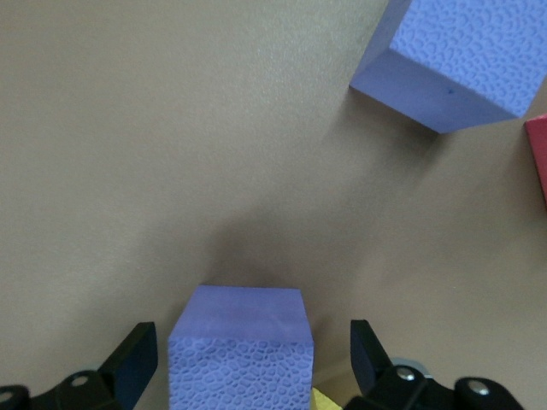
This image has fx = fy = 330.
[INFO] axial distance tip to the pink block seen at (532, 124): 2.8 centimetres
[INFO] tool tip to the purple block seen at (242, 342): 2.9 centimetres
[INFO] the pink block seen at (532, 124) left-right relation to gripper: right
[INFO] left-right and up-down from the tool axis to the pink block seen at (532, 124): 15.3 centimetres right, then 10.2 centimetres up
